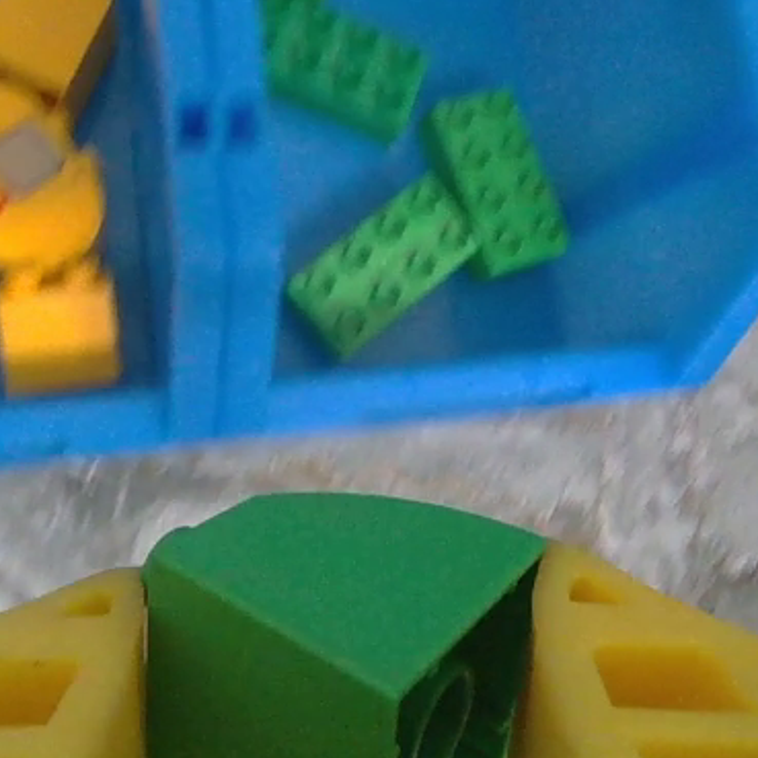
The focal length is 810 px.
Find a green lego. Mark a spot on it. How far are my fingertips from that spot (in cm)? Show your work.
Where the fingertips would meet: pixel (325, 610), depth ≈ 9.3 cm
Green lego: pixel (407, 249), depth ≈ 27.2 cm
Forward = object depth - fingertip depth = 27.2 - 9.3 = 17.9 cm
Right of the fingertips ≈ 3.0 cm
Down from the fingertips ≈ -5.5 cm
Straight-line distance = √(forward² + right² + down²) = √(17.9² + 3.0² + (-5.5)²) = 19.0 cm
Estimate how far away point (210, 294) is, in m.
0.172
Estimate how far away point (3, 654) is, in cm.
7.0
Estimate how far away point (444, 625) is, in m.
0.073
